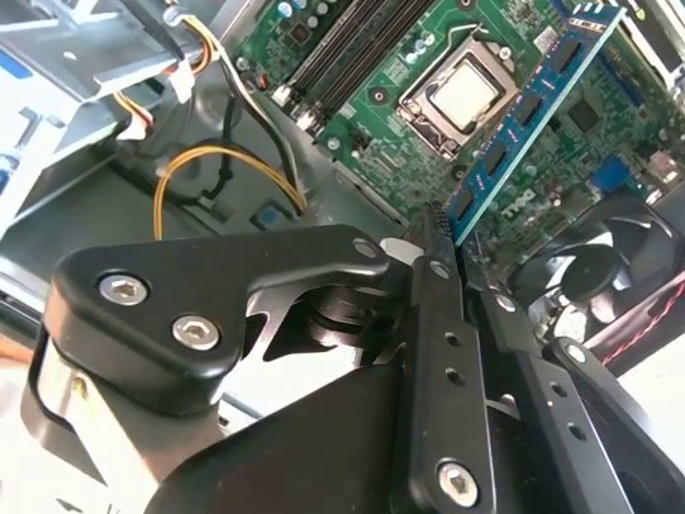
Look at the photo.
Q: How wide is the CPU socket, for grasping purposes in meters? No need to be exact. Return JSON.
A: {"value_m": 0.07}
Q: How far from the camera would you say the CPU socket is in meters? No need to be exact. Return JSON.
A: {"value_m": 0.31}
Q: how far away is the CPU socket at 469,85 from the black fan at 621,253
Give it in meters. No need to be exact. Return JSON.
A: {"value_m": 0.14}
